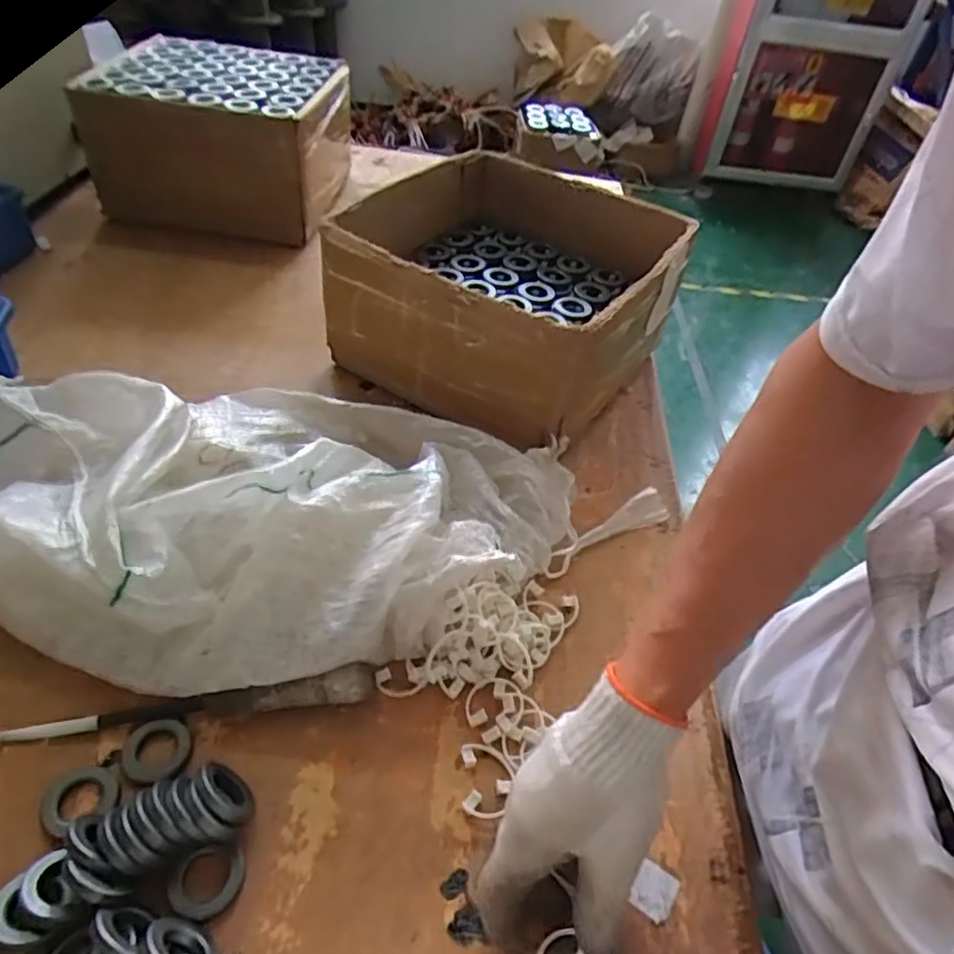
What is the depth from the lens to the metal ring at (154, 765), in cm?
44.0
